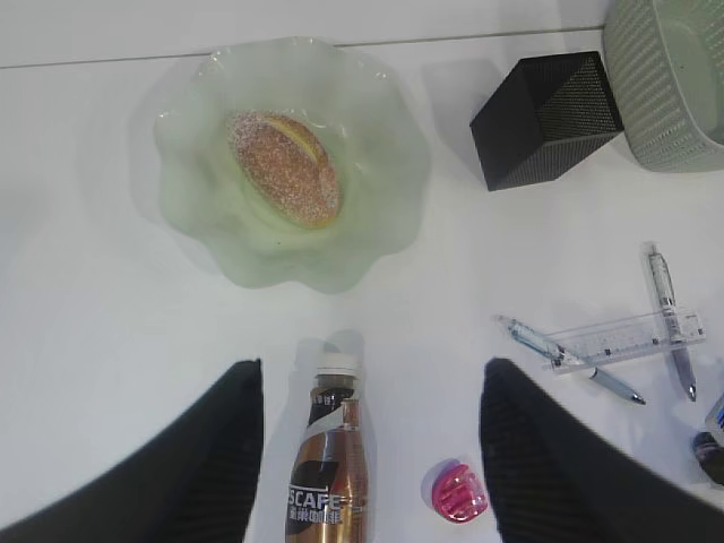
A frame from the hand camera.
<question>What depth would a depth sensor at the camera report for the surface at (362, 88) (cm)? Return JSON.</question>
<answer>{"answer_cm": 47.7}</answer>
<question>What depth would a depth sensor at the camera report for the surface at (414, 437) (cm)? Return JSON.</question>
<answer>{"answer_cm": 45.7}</answer>
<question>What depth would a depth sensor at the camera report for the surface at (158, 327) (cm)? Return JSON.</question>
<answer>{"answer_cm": 44.1}</answer>
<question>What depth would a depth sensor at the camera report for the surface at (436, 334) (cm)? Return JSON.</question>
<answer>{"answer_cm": 48.1}</answer>
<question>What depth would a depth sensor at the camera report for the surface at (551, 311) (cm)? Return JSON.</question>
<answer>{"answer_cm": 50.5}</answer>
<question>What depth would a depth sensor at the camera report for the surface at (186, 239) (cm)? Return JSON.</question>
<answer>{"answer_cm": 46.1}</answer>
